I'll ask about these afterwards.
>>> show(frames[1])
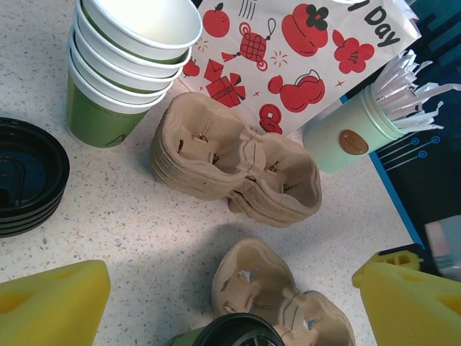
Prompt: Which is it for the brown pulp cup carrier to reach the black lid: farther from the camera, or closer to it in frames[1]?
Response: Closer

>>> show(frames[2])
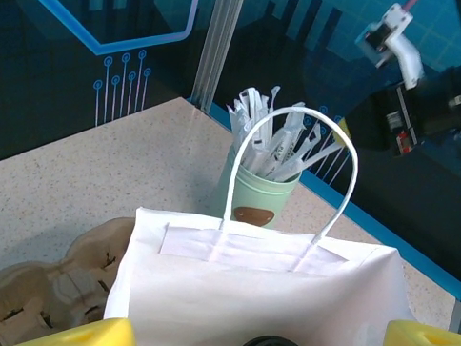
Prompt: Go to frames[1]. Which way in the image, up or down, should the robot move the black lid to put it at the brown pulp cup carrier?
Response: Up

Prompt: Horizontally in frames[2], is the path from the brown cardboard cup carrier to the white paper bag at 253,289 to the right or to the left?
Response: Right

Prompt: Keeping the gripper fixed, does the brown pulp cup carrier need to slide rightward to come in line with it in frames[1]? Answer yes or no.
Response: Yes

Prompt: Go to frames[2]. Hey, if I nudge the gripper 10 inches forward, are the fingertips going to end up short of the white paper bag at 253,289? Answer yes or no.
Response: No

